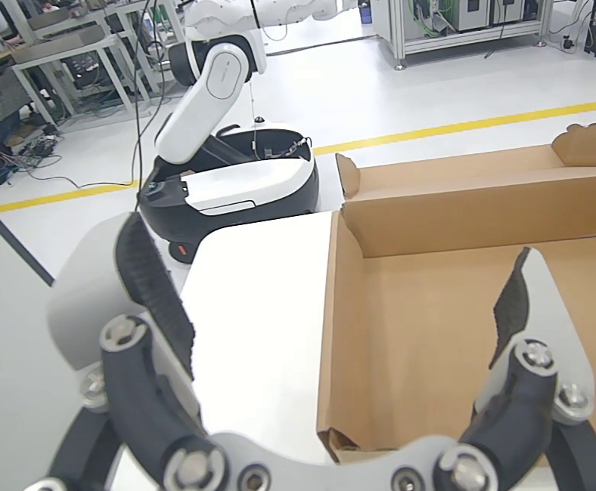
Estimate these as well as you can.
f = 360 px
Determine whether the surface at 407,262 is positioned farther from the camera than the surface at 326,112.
no
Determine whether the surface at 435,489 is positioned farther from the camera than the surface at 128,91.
no
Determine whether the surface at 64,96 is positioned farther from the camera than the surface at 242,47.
yes
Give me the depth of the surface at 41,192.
approx. 2.55 metres
